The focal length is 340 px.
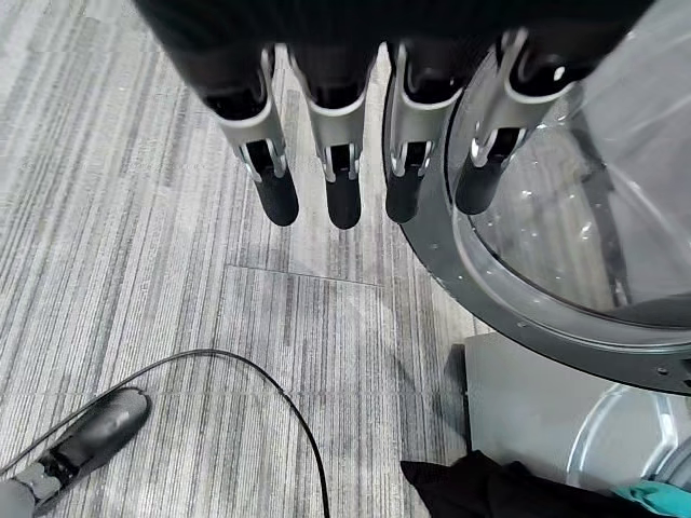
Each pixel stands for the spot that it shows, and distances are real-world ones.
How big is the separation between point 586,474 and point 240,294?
0.53 m

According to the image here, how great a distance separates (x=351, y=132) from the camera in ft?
0.34

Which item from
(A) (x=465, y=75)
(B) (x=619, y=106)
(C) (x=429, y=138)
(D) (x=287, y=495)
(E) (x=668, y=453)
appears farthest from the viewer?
(D) (x=287, y=495)

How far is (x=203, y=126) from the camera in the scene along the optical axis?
60.2 cm

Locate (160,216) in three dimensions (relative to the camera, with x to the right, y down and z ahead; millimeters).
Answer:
(-311, -101, 543)

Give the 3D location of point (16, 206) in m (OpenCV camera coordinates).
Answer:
(-0.488, -0.105, 0.484)

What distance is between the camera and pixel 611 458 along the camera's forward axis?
1.297 ft

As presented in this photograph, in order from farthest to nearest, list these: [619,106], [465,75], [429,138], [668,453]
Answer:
[668,453] → [619,106] → [429,138] → [465,75]

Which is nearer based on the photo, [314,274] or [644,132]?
[644,132]

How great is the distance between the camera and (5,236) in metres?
0.47

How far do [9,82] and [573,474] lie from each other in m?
0.98

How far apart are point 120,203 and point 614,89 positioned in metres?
0.62

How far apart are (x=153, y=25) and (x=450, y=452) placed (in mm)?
672

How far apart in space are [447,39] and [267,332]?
528 millimetres

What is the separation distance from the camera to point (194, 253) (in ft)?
1.79

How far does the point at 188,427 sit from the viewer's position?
1.597 ft

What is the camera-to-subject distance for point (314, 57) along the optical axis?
6.7cm

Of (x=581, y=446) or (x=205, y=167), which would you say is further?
(x=205, y=167)

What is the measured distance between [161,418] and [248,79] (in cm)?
53.6

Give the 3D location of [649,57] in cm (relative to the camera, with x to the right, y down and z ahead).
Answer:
(18.5, -14.0, 21.0)

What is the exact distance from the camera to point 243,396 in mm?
515

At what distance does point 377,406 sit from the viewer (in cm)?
57.3
